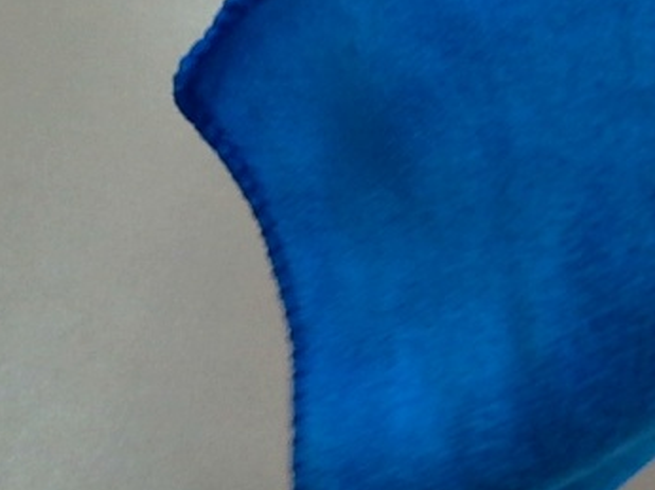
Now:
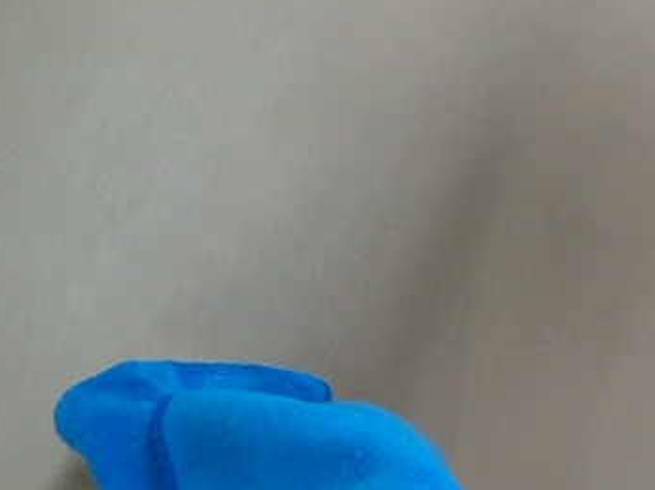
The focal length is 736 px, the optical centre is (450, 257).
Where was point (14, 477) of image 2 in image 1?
out of view
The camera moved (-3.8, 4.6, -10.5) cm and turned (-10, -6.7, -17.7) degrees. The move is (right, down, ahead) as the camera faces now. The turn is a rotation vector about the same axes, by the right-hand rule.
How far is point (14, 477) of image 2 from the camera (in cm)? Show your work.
Match in image 1: out of view, so can't triangulate
Estimated depth: about 31.8 cm
